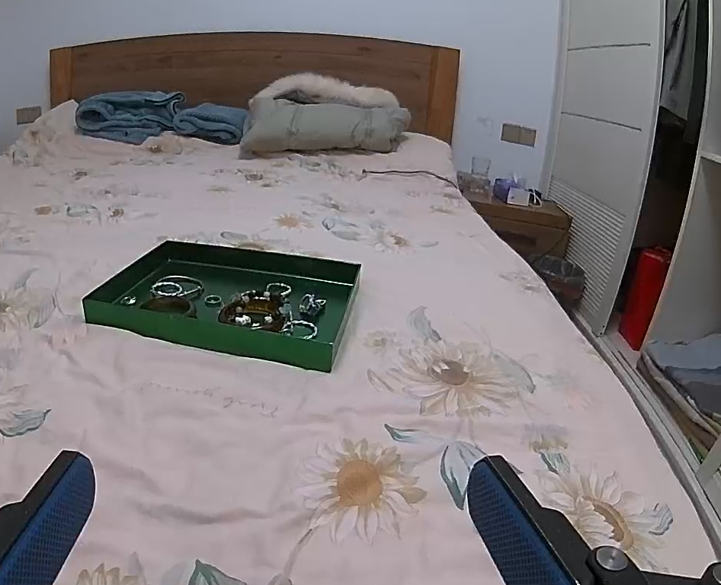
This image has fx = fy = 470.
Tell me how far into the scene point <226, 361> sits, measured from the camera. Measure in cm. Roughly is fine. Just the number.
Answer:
46
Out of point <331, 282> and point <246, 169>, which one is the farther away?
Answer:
point <246, 169>
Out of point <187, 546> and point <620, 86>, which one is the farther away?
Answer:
point <620, 86>
